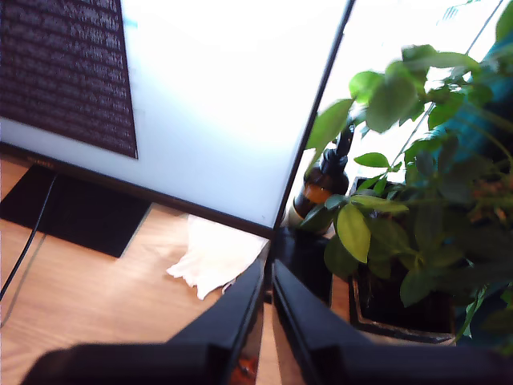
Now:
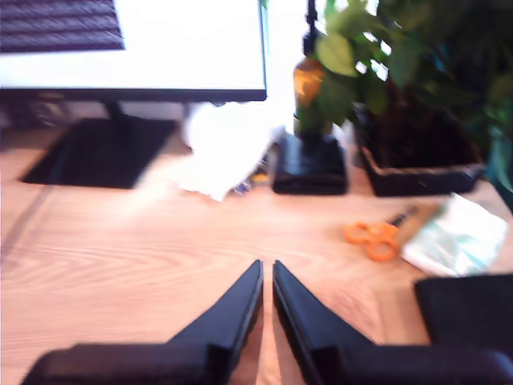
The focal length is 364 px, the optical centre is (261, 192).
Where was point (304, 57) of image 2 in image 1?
[321, 169]
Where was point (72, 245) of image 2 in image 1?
[52, 328]
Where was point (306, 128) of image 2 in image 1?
[304, 228]
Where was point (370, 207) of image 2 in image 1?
hidden
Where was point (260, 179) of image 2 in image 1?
hidden
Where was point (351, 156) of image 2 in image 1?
hidden
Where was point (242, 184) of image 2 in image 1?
[230, 285]
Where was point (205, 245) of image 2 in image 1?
hidden
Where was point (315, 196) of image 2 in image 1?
hidden
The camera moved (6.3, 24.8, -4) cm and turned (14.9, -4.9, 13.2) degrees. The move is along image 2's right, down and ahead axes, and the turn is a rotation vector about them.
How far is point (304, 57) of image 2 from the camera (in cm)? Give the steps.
Same point in image 1: (321, 169)
Lens distortion: small
Without the rotation = (321, 169) rotated by (-14.9, 4.9, -13.2) degrees = (358, 247)
Shift in y = 247 - 57 = 190 px
Pixels from centre = 247 - 192 = 55 px
Depth = (focal length × move down - pixels from centre × move ahead) / shift = (364 × 24.8 - 55 × (-4)) / 190 = (9027.2 - (-220)) / 190 = 9247.2 / 190 = 48.7 cm
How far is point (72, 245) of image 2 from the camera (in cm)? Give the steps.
Same point in image 1: (52, 328)
Lens distortion: small
Without the rotation = (52, 328) rotated by (-14.9, 4.9, -13.2) degrees = (113, 490)
Shift in y = 490 - 245 = 245 px
Pixels from centre = 490 - 192 = 298 px
Depth = (focal length × move down - pixels from centre × move ahead) / shift = (364 × 24.8 - 298 × (-4)) / 245 = (9027.2 - (-1192)) / 245 = 10219.2 / 245 = 41.7 cm
